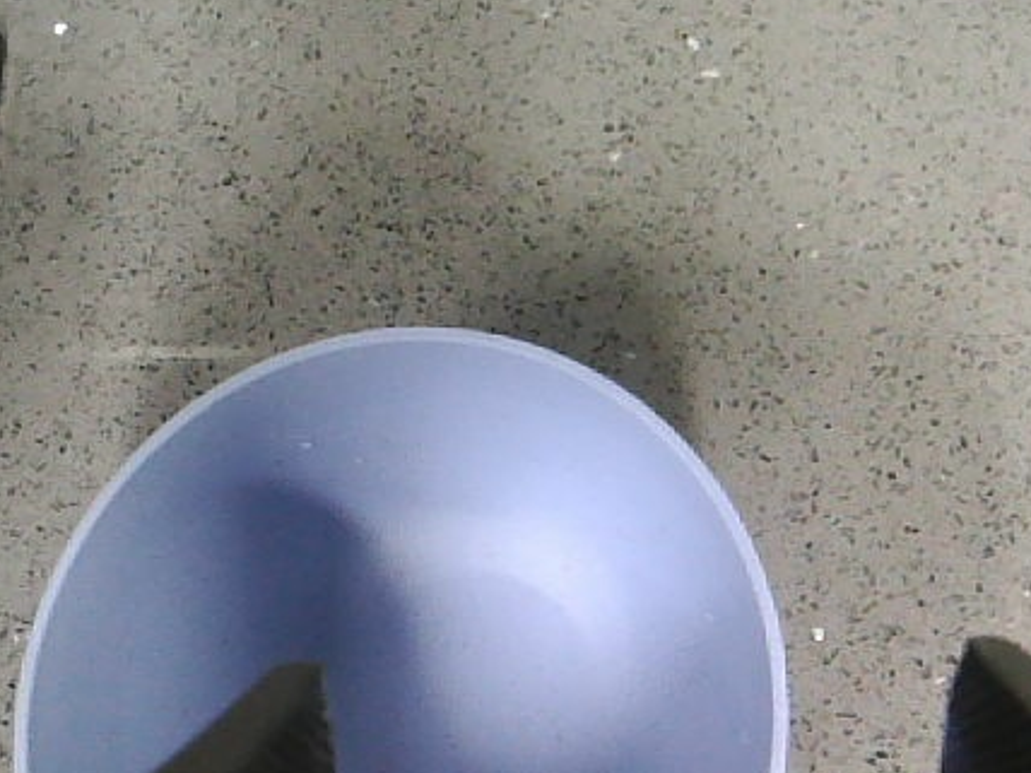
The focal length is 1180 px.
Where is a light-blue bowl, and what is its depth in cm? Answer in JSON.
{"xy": [446, 516], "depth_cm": 29.5}
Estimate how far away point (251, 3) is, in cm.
35.1
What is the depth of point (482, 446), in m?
0.28
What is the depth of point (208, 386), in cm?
32.3
